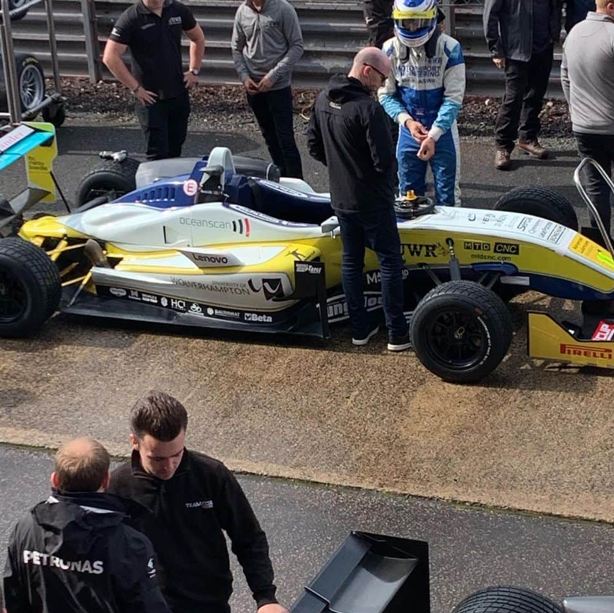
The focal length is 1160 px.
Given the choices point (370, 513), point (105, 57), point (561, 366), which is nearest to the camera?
point (370, 513)

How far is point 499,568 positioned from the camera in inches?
197

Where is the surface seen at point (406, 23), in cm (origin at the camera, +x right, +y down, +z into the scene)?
(65, -185, 759)

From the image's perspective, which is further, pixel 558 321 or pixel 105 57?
pixel 105 57

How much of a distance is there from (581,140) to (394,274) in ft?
5.88

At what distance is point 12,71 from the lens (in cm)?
1105

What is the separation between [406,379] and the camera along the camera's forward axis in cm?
676

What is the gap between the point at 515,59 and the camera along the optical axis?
391 inches

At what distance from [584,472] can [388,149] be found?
6.80ft

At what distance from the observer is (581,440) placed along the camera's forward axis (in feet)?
19.5

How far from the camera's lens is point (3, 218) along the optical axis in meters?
8.05

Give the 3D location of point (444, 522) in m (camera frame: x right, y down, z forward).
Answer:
(0.64, 1.00, 5.38)

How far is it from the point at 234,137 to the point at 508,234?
17.8 ft

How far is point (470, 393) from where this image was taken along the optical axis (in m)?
6.51

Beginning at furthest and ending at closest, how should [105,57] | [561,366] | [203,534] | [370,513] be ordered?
[105,57], [561,366], [370,513], [203,534]

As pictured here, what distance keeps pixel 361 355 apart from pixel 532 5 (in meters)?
4.22

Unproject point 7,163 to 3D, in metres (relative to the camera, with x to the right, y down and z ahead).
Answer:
(-2.04, -0.98, 7.92)

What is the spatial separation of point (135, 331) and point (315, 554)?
2.84m

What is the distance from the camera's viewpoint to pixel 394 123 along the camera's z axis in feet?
30.4

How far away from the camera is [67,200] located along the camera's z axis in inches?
400

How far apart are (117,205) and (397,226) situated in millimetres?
2041

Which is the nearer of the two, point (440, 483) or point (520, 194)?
point (440, 483)
